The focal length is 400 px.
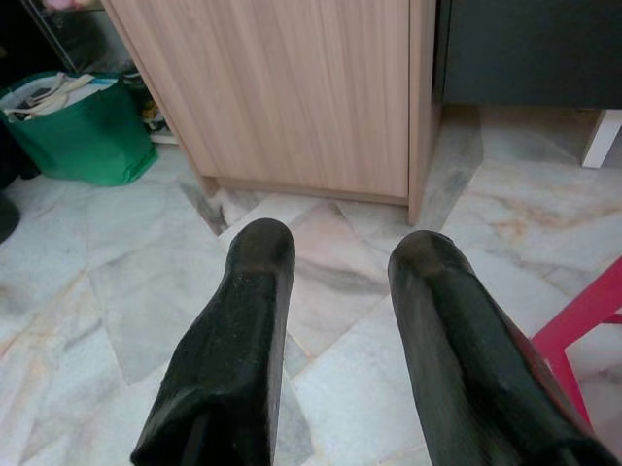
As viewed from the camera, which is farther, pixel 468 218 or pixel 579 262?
pixel 468 218

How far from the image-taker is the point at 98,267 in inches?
40.11

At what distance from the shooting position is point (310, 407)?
0.70 m

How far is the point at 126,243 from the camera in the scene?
105.9cm

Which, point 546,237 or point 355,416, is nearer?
point 355,416

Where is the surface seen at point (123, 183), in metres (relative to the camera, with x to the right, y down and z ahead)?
(-0.590, -0.158, 1.228)

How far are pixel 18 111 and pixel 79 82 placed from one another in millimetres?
183

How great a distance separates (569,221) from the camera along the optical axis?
862 mm

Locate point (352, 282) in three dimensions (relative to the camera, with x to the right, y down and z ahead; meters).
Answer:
(0.087, 0.106, 0.857)

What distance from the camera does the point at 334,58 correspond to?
0.66m

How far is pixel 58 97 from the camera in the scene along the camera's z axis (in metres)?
1.16

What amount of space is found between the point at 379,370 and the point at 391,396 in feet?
0.17

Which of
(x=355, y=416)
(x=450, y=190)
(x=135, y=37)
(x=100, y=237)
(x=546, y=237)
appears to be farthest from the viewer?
(x=100, y=237)

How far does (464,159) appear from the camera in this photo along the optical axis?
3.418 feet

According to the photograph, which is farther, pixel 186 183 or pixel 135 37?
pixel 186 183

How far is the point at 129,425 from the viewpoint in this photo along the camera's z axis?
74.2 centimetres

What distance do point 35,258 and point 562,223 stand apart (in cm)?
134.2

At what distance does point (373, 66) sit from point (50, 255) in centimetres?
99.2

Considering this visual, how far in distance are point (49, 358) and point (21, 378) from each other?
0.200ft

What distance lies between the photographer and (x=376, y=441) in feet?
2.13

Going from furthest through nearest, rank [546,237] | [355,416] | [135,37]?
[546,237]
[135,37]
[355,416]

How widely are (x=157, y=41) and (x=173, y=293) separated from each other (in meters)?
0.54

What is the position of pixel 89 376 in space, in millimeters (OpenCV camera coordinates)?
(-467, 300, 823)
